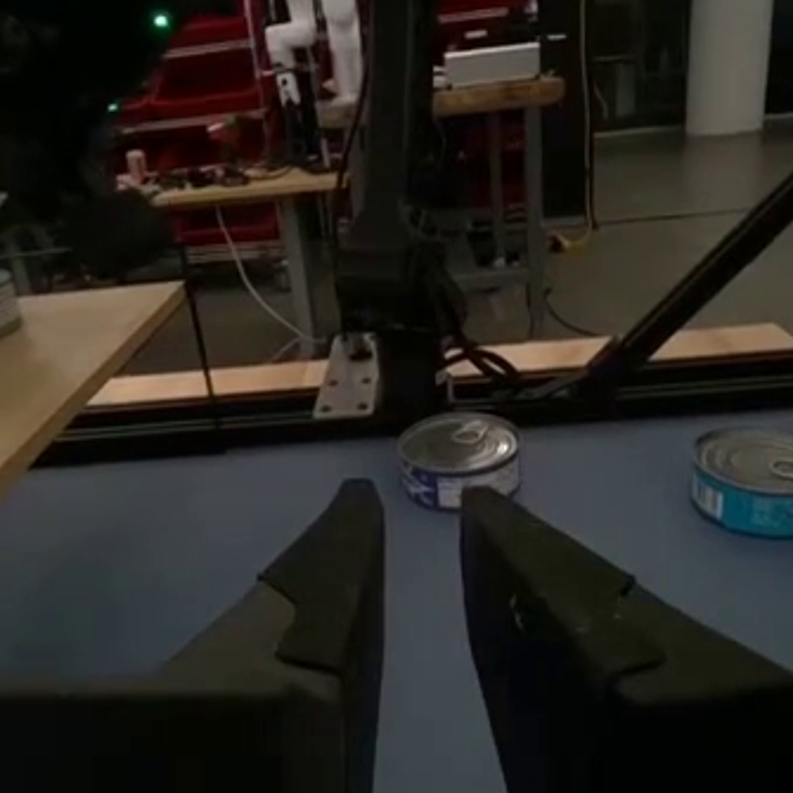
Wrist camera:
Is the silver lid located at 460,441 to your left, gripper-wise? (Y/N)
N
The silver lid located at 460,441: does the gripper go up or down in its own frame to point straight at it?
In the tool frame, pointing straight at the silver lid located at 460,441 requires the gripper to move down.
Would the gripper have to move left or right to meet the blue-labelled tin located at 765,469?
To grasp the blue-labelled tin located at 765,469, the jaws have to slide right.
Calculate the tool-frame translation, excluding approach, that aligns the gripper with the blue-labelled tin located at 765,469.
In the gripper's own frame, pointing the fingers straight at the blue-labelled tin located at 765,469 calls for a shift of 23.3 cm to the right and 14.6 cm down.
